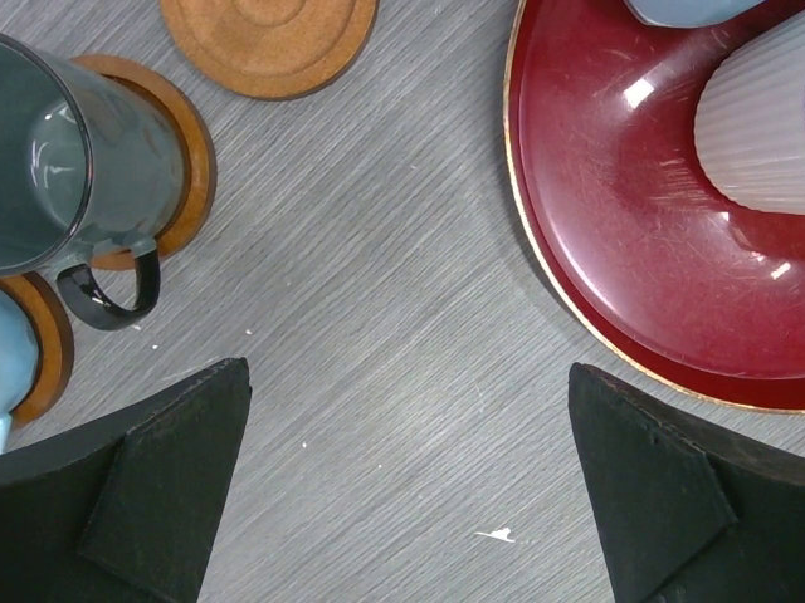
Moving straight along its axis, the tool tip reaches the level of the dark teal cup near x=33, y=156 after 0.15 m.
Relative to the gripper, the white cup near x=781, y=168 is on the right.
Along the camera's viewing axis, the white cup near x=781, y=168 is 0.21 m out.
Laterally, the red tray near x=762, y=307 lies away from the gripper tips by 0.19 m right.
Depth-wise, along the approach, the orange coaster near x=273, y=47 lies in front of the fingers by 0.19 m.
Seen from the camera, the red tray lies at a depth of 0.29 m.
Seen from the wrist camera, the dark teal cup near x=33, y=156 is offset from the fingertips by 0.19 m left.
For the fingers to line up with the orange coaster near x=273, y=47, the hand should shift 0.07 m left.
